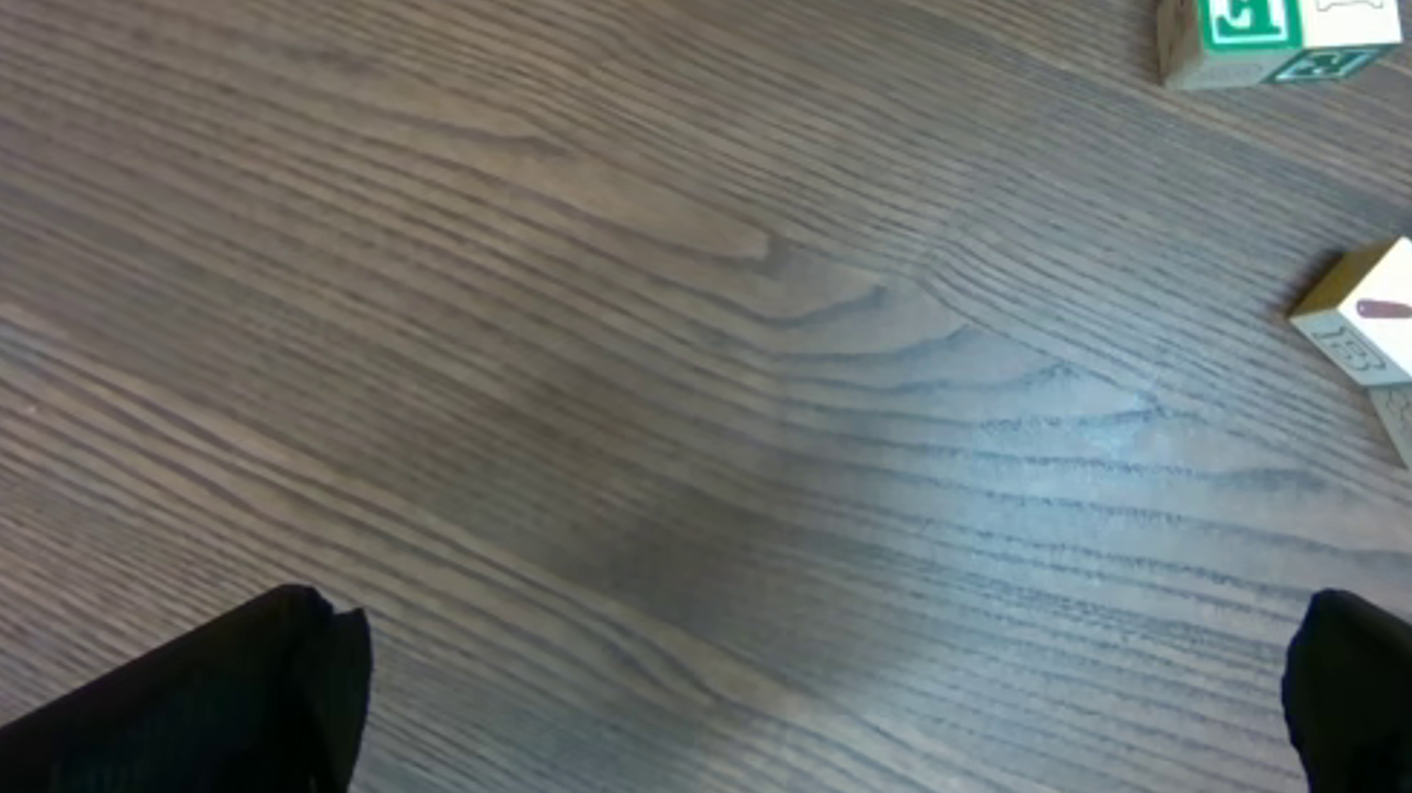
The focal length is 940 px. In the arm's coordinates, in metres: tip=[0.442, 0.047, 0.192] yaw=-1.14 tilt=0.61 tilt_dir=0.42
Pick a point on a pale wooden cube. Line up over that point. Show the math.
Pale wooden cube: pixel (1387, 311)
Where the gripper would land: (784, 521)
Error right in the picture ≈ 0.170 m
Error up in the picture ≈ 0.062 m
Picture right, in the arm's axes = (cos(yaw), sin(yaw)) = (cos(-1.14), sin(-1.14)) = (0.418, -0.909)
Picture up, in the arm's axes = (-sin(yaw), cos(yaw)) = (0.909, 0.418)
Move = error right × picture right + error up × picture up = 0.170 × (0.418, -0.909) + 0.062 × (0.909, 0.418) = (0.127, -0.129) m
Target = tip + move = (0.442, 0.047) + (0.127, -0.129) = (0.569, -0.082) m
Length of the move = √(0.127² + (-0.129)²) = 0.181 m
Lined up to begin with (within 0.02 m)? 0.181 ≥ 0.02, so no
